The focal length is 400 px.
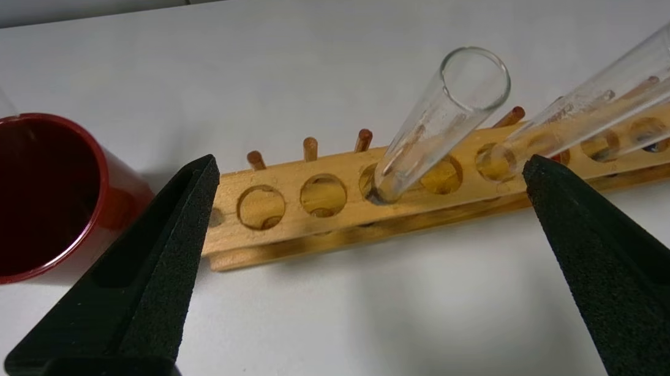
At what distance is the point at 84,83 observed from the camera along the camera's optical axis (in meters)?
0.30

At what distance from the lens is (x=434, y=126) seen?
10.9 cm

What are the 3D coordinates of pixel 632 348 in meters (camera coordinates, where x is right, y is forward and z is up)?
(0.058, 0.076, -0.031)

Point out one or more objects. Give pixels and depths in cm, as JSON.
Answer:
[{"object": "dark red cup", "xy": [26, 202], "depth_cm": 22.9}]

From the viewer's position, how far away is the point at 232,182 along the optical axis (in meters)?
0.19

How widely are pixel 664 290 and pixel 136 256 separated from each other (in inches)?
4.01

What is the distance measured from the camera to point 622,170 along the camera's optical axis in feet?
0.67

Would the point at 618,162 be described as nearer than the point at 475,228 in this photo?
Yes

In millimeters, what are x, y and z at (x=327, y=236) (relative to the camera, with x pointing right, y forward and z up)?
(-5, 258, -31)

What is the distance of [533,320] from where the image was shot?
26.1 centimetres

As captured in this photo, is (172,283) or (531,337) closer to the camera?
(172,283)

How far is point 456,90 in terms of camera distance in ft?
0.34

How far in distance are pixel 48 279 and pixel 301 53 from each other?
0.22 m

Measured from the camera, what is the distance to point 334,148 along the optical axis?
0.949 feet

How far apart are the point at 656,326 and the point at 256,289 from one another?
0.22 meters

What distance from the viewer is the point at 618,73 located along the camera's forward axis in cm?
11.9

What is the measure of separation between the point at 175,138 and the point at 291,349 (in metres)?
0.17

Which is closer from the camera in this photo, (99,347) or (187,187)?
(99,347)
